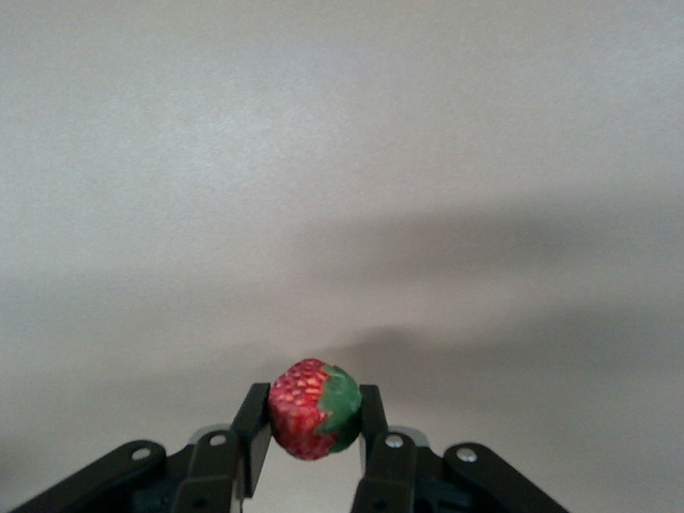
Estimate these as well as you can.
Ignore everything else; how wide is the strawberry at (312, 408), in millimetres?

31

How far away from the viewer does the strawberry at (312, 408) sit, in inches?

5.2

